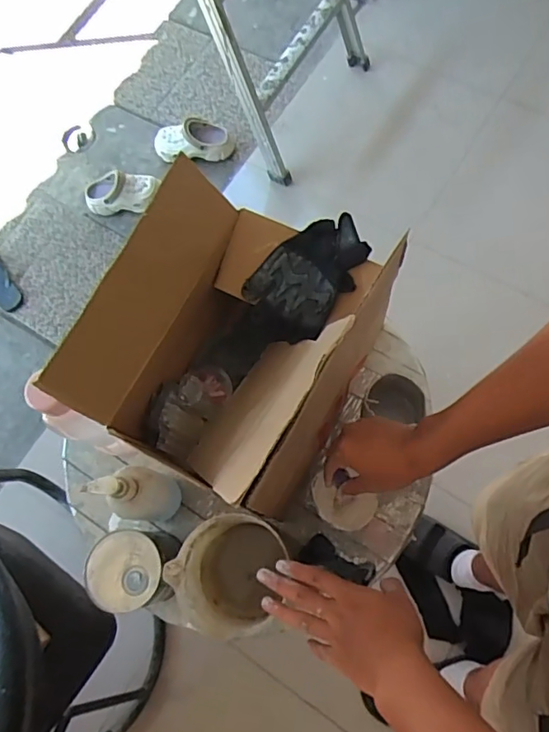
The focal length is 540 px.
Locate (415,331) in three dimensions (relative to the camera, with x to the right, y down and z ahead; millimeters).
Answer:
(400, -97, 1536)

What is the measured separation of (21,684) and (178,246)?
2.012ft

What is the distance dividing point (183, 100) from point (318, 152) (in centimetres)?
52.7

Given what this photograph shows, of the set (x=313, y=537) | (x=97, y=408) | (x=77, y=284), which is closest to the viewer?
(x=97, y=408)

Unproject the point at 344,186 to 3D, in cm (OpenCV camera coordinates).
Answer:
(23.5, -60.5, 183.1)

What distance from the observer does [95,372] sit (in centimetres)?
66.1

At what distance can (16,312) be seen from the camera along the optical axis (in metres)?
1.75

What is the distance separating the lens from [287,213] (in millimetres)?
1855

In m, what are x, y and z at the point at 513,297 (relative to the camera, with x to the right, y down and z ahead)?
(0.672, -0.191, 1.522)

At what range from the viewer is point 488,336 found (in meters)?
1.52

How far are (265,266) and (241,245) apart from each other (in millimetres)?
51

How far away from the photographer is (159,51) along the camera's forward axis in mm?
2050

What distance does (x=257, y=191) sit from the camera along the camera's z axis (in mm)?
1824

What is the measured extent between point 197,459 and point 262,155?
4.043 ft

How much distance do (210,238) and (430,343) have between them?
0.95 metres

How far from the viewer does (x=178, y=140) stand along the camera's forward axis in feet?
5.86

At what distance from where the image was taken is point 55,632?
102.0 centimetres

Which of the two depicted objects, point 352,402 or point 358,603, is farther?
point 352,402

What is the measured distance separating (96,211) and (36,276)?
0.29m

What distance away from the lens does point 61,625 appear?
1026 millimetres

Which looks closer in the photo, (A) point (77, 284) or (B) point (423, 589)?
(B) point (423, 589)

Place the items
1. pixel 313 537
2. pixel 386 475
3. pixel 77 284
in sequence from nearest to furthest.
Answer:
pixel 386 475, pixel 313 537, pixel 77 284

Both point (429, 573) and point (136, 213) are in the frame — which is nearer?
point (429, 573)
